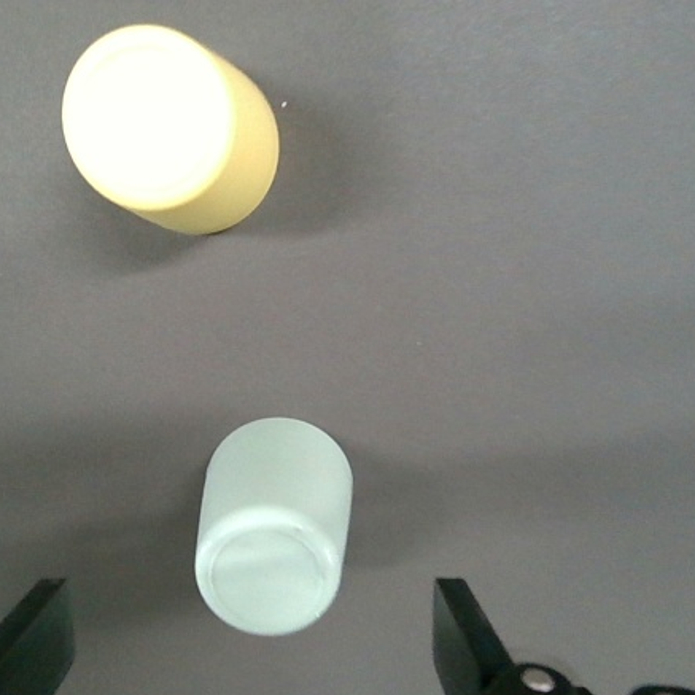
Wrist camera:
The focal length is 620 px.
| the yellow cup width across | 55 mm |
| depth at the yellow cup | 194 mm |
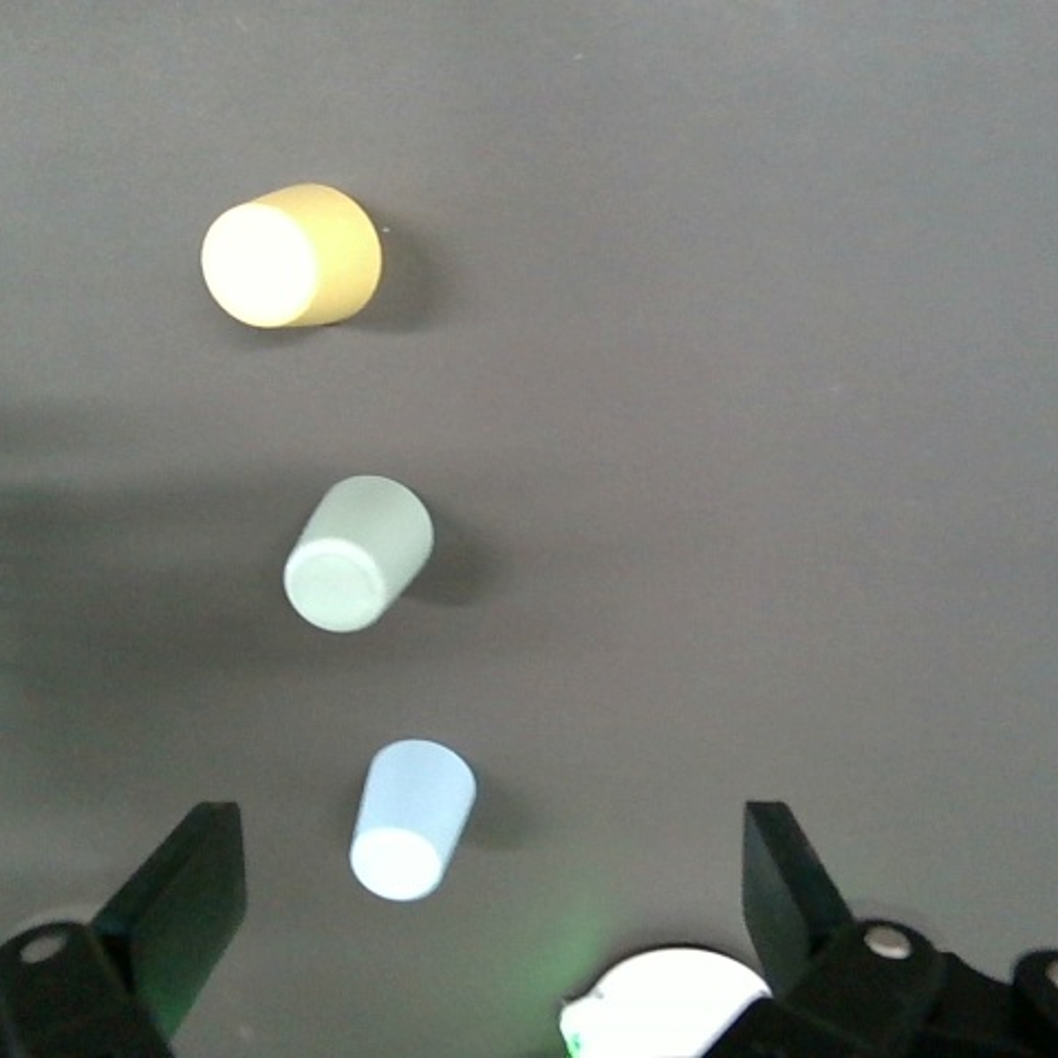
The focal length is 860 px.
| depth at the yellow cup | 398 mm |
